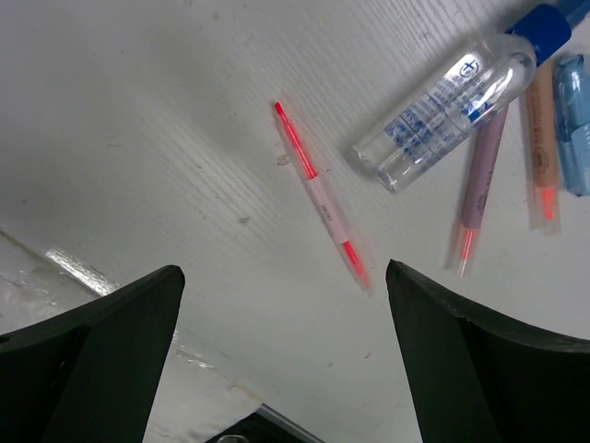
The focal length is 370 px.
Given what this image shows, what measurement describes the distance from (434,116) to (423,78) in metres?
0.028

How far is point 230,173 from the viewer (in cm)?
21.0

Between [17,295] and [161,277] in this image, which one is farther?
[17,295]

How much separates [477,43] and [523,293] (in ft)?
0.613

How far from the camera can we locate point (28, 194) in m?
0.208

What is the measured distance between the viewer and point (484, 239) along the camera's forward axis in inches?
9.62

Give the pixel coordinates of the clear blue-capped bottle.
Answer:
(452, 102)

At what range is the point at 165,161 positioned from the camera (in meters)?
0.204

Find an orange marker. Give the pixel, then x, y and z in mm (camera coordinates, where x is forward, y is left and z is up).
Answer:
(541, 148), at (205, -139, 43)

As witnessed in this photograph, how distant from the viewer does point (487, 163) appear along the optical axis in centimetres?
20.7

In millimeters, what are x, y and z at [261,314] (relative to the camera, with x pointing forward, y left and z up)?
(265, 26, -66)

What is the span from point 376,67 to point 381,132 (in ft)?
0.107

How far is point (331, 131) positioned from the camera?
201 mm

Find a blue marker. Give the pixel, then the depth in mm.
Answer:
[573,120], 195 mm

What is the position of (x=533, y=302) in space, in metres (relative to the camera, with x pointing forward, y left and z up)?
(0.278, -0.182, -0.060)

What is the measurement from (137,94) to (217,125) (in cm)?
4.2

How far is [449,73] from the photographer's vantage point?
17.9 centimetres

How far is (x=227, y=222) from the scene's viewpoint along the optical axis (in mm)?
226

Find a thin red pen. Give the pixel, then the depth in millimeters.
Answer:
(320, 196), 221 millimeters

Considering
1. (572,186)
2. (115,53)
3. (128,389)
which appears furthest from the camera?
(572,186)

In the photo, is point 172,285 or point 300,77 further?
point 300,77
